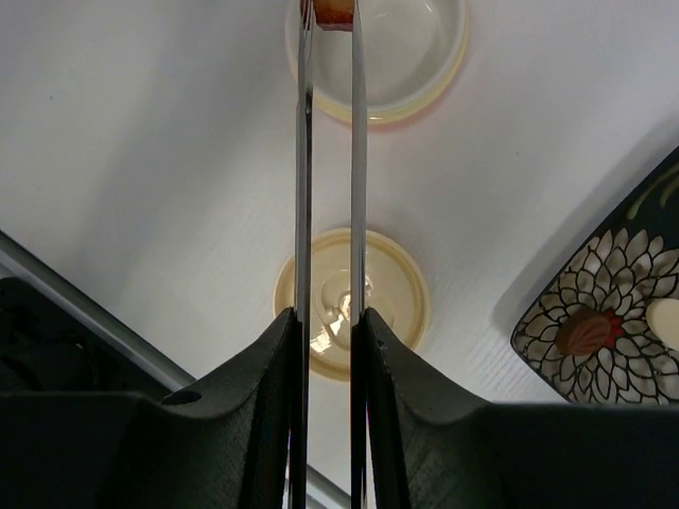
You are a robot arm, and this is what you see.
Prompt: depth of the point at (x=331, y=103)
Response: 10.3 inches

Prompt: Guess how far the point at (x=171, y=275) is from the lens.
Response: 13.6 inches

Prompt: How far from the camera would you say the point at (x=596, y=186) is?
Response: 11.2 inches

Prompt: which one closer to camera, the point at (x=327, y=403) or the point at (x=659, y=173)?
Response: The point at (x=659, y=173)

